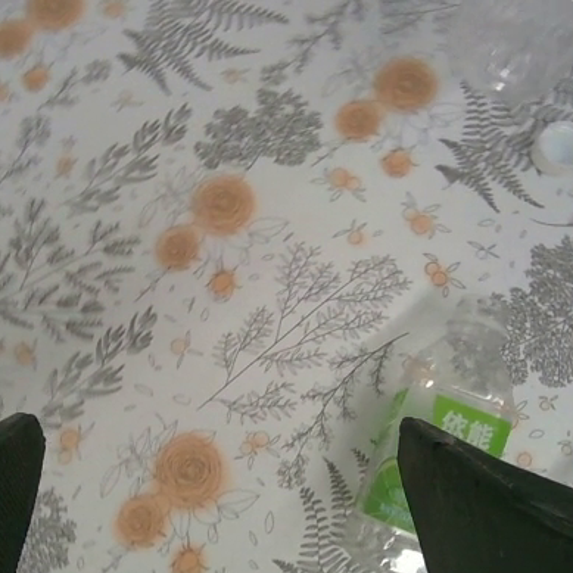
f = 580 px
If the photo is cropped starting at the upper edge, would the white cap at (560, 148) be removed before the bottle at (458, 401)?
=> Yes.
Shove the bottle at (458, 401) away from the white cap at (560, 148): does it go right or left in this picture?
=> Left.
Which way, right or left, would I slide the gripper in a photo edit to move it toward the bottle at (458, 401)?
=> Right.
If the left half of the photo were blacked out, could you still see the white cap at (560, 148)?
=> Yes.
